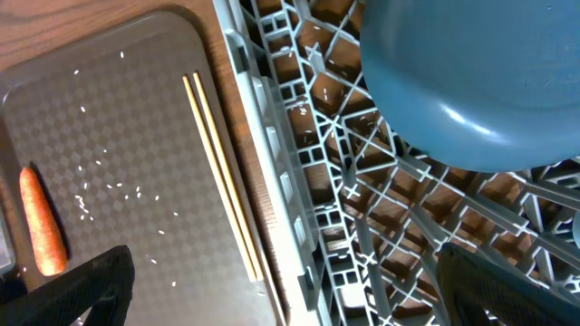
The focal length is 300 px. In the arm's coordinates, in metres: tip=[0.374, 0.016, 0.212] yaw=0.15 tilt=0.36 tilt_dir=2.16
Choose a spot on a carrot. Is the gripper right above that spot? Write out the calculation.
Carrot: at (49, 249)
Going straight down, the gripper lands at: (320, 174)
Error right in the picture ≈ -0.325 m
Error up in the picture ≈ -0.100 m
Picture right, in the arm's axes = (cos(yaw), sin(yaw)) = (cos(0.15), sin(0.15)) = (0.989, 0.149)
Picture up, in the arm's axes = (-sin(yaw), cos(yaw)) = (-0.149, 0.989)
Move = error right × picture right + error up × picture up = -0.325 × (0.989, 0.149) + (-0.100) × (-0.149, 0.989) = (-0.307, -0.147) m
Goal = tip + move = (0.374, 0.016) + (-0.307, -0.147) = (0.067, -0.131) m
Distance to move = √((-0.307)² + (-0.147)²) = 0.340 m
Lined up (within 0.02 m)? 0.340 ≥ 0.02, so no
